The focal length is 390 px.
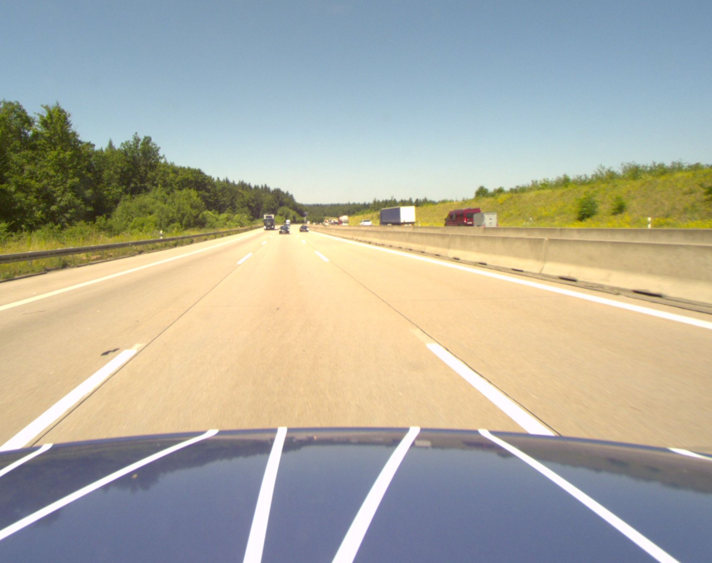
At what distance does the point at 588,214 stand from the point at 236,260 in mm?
40396

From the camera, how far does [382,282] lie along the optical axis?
11.3 m

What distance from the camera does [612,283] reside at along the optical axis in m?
9.45

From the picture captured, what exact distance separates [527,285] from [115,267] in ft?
50.9

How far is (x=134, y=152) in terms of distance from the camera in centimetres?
6299

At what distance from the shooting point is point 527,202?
6222cm

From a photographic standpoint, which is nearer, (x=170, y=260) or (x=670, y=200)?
(x=170, y=260)

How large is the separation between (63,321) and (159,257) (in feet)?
50.5

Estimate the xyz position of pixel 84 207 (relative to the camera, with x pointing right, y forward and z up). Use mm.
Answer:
(-34111, 42969, 8997)

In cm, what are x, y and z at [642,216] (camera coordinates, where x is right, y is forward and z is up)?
(2497, 4034, 624)

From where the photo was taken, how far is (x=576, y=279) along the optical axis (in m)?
10.4

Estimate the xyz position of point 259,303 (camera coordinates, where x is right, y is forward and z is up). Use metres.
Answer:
(-2.13, 8.27, -0.48)

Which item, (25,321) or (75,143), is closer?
(25,321)

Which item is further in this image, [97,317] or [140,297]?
[140,297]

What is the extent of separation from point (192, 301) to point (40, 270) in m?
8.78

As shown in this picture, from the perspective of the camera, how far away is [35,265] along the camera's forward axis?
1310 cm

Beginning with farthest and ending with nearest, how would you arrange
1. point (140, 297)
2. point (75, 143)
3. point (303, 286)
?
point (75, 143)
point (303, 286)
point (140, 297)

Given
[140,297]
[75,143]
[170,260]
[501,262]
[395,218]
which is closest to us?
[140,297]

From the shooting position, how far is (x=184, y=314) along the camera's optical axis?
725cm

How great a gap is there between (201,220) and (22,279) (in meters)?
50.9

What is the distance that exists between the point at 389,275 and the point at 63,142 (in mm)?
51406

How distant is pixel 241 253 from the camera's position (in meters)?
23.0

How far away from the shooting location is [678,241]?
12.8m
